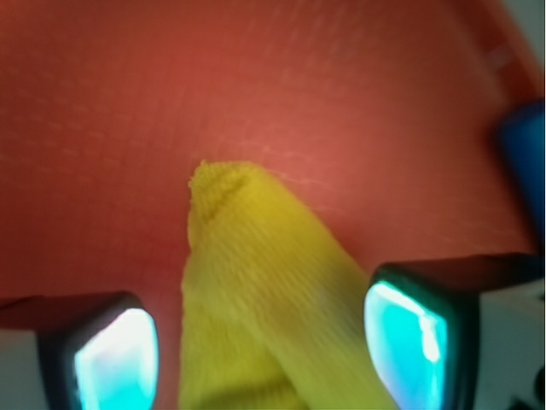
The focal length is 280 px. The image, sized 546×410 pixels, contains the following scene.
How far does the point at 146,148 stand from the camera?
10.8 centimetres

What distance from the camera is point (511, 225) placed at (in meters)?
0.12

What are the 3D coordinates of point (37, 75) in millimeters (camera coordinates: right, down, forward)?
(-88, -53, 103)

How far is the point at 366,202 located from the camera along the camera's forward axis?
4.44 inches

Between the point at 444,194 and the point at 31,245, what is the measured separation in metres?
0.17

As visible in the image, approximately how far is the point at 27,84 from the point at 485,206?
197 millimetres

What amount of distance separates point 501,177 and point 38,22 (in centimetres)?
20.5

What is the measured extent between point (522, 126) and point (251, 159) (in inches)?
4.23

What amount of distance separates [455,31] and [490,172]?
6.3 cm

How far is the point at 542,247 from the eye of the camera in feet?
0.36

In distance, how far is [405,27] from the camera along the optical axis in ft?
0.36

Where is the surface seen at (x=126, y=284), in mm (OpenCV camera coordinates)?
(-52, 30, 109)

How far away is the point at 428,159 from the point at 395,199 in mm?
23

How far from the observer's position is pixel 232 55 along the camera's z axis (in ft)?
0.36

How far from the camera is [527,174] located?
0.10m

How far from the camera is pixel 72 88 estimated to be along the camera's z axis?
0.10 m

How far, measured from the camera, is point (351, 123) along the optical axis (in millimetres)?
112

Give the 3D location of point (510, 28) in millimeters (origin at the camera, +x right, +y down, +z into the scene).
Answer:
(106, -76, 101)
